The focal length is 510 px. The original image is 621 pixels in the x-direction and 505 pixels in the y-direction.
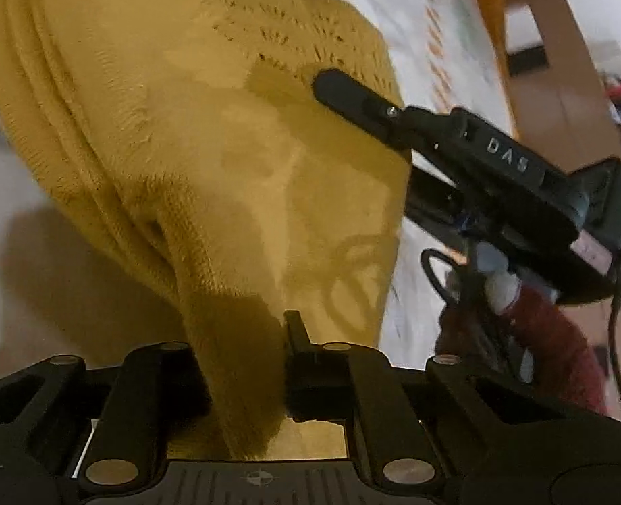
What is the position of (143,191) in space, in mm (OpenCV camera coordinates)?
(-44, -16, 128)

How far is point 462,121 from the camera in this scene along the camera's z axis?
22.2 cm

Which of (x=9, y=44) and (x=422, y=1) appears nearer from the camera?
(x=9, y=44)

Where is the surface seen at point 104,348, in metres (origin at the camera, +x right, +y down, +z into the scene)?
(-0.070, 0.034, 0.161)

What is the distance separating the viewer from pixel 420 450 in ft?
0.231

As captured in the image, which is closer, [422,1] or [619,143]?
[422,1]

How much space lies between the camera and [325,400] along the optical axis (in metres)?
0.103

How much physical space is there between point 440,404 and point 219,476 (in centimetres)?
4.4

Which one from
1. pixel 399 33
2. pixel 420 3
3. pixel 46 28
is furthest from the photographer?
pixel 420 3

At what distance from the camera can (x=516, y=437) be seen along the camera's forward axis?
0.237ft

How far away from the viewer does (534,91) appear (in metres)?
1.136

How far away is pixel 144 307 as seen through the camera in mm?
179

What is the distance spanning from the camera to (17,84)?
0.129 m

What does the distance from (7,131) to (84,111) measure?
29 millimetres

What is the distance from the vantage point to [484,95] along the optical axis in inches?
33.03

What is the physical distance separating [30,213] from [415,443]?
134 mm

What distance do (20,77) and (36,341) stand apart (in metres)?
0.083
